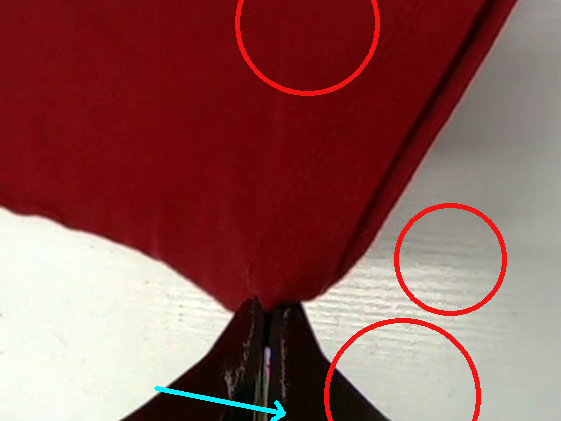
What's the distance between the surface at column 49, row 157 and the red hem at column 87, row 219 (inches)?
1.2 in
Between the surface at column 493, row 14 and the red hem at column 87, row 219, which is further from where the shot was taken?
the red hem at column 87, row 219
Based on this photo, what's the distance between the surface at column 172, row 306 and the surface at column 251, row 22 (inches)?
4.7 in
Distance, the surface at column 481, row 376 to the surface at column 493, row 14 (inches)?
4.7 in
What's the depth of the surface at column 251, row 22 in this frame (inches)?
9.0 in
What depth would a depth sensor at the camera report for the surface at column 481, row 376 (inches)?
8.8 in
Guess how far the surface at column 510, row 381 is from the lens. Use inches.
8.7 in
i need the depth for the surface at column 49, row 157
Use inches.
11.2 in
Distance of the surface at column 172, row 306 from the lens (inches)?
10.9 in
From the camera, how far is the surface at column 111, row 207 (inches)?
10.7 in
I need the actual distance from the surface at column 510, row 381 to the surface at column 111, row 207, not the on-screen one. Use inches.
6.6 in
